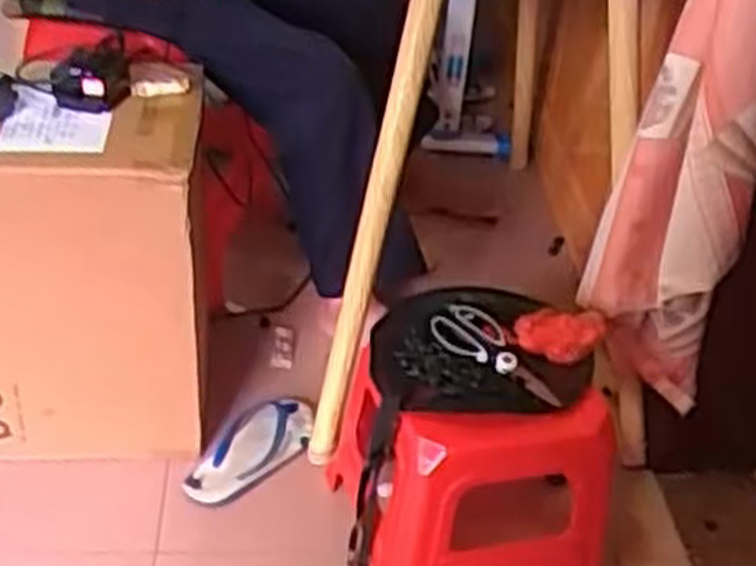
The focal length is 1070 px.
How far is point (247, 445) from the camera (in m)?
1.51
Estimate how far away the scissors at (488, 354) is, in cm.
128.8
